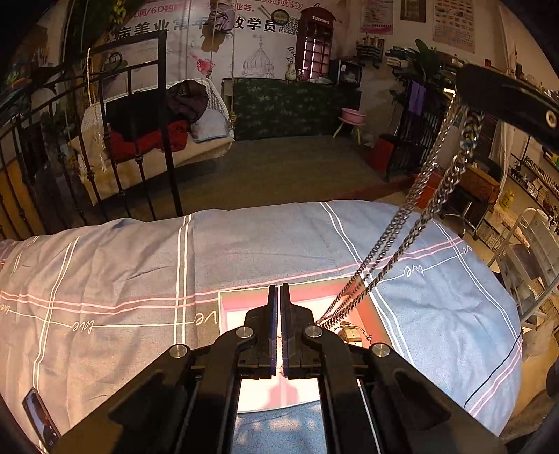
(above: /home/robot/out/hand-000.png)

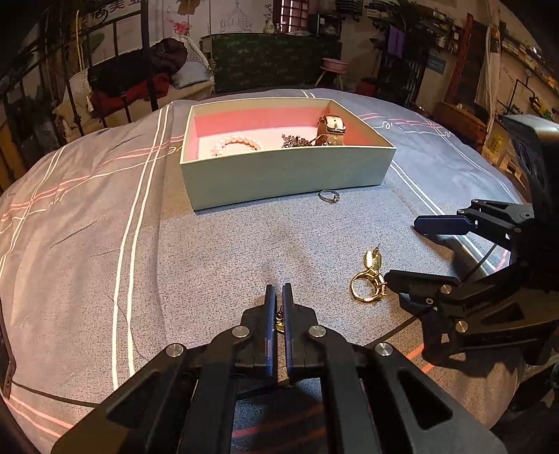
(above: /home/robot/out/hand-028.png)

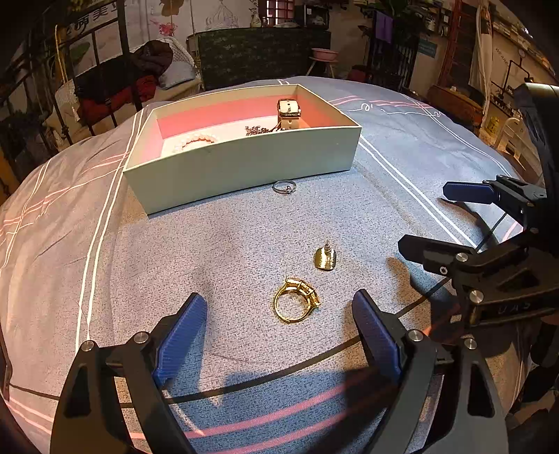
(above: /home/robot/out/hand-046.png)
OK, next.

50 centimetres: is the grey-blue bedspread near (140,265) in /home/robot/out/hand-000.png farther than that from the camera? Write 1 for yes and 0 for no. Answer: 0
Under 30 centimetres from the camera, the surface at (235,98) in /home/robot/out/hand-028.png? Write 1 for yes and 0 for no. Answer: 0
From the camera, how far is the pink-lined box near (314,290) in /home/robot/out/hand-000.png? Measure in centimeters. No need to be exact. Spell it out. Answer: Twenty-nine centimetres.
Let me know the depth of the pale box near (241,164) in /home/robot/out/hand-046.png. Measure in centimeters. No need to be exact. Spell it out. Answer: Sixteen centimetres.
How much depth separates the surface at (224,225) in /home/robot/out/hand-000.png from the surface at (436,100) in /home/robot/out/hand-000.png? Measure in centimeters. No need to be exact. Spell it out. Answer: One hundred seven centimetres.
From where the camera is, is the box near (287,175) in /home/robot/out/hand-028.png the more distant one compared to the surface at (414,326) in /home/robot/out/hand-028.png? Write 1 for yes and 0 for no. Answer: 1
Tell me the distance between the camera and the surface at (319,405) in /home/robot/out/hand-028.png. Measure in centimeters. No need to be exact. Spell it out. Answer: Eight centimetres.
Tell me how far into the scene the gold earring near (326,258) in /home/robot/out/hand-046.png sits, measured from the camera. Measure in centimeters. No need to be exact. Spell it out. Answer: Thirteen centimetres.
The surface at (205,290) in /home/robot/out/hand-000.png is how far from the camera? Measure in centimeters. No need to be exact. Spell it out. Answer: Thirty-one centimetres.
